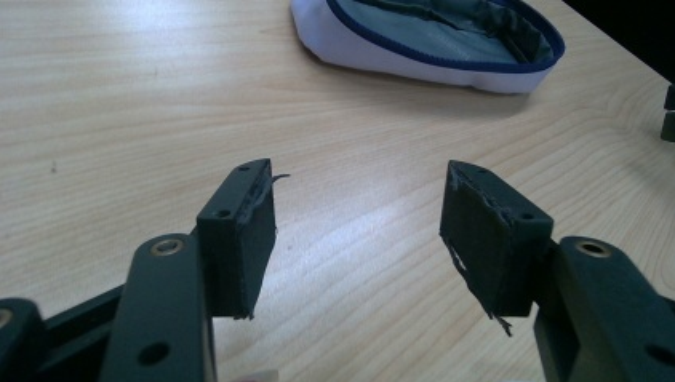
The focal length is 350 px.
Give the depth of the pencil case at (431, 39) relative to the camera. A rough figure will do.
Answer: 0.30 m.
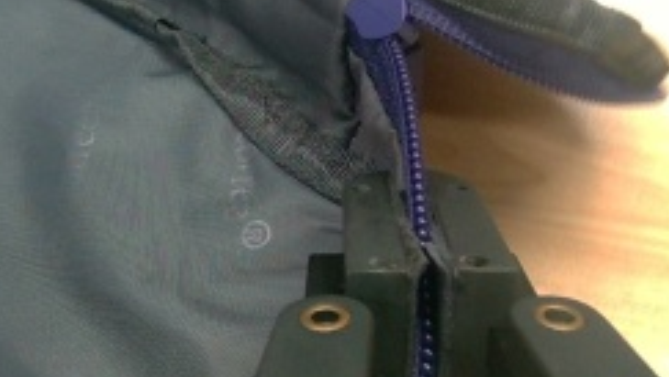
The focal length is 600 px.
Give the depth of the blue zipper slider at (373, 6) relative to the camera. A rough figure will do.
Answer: 0.15 m.
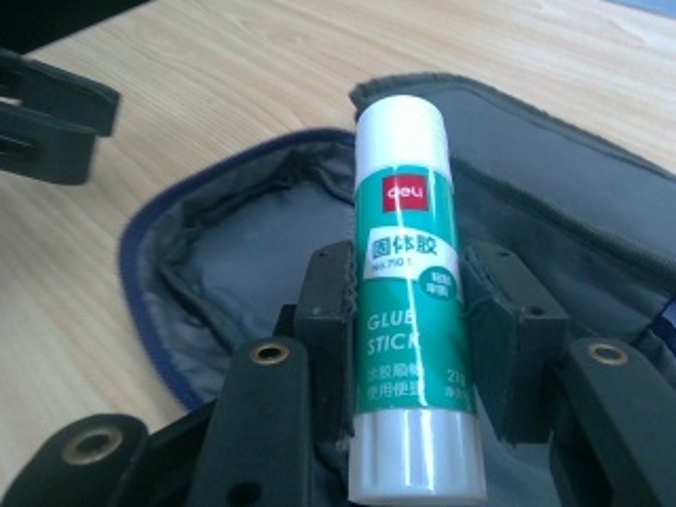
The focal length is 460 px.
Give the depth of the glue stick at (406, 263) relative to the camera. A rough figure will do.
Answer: 0.09 m.
